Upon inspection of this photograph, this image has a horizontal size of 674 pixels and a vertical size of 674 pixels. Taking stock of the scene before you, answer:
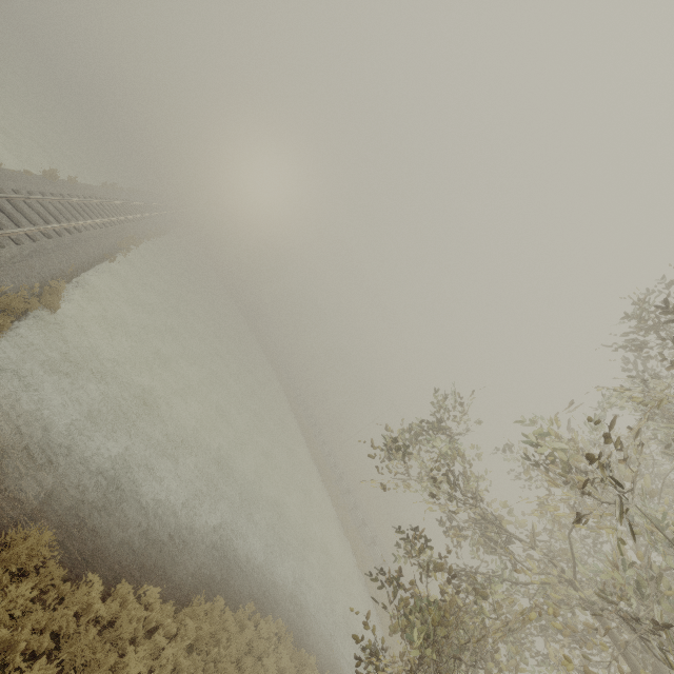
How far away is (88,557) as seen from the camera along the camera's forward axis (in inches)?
322

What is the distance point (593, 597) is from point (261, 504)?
15.4 m

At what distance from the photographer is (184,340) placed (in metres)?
27.0

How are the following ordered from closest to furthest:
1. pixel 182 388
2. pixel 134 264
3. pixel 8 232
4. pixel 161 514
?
pixel 161 514, pixel 8 232, pixel 182 388, pixel 134 264

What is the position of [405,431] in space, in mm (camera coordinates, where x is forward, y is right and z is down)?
(10445, 2138, 2921)

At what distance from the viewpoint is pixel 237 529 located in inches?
584

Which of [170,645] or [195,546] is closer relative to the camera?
[170,645]

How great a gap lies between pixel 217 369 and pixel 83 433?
18.6 m

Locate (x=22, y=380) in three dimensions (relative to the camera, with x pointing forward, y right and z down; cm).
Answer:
(1014, -946, 132)

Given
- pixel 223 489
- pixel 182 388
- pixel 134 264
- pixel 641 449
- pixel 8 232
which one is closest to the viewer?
pixel 641 449

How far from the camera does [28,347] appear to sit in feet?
37.3

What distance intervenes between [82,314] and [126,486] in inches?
374

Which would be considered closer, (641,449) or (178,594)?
(641,449)

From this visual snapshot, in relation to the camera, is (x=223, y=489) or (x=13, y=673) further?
(x=223, y=489)

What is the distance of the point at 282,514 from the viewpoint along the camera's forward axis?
20.5 m

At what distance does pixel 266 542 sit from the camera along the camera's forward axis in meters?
16.3

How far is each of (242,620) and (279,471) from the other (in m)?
14.7

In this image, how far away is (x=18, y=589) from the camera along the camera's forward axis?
6.05 meters

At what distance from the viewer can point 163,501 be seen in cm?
1191
